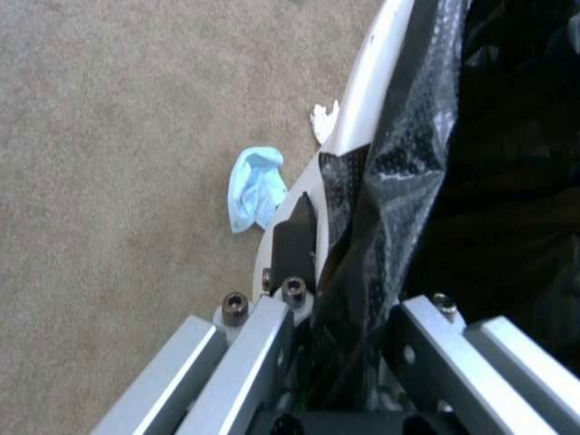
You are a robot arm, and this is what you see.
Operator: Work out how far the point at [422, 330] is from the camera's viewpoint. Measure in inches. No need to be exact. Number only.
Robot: 3
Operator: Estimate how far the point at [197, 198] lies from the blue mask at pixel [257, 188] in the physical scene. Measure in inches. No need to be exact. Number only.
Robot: 3
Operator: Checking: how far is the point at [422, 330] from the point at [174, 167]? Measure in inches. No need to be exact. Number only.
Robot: 15
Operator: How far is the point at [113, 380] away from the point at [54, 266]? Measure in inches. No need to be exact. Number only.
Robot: 4
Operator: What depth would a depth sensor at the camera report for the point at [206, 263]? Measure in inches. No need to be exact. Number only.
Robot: 15
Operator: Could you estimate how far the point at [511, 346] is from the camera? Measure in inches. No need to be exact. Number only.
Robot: 3
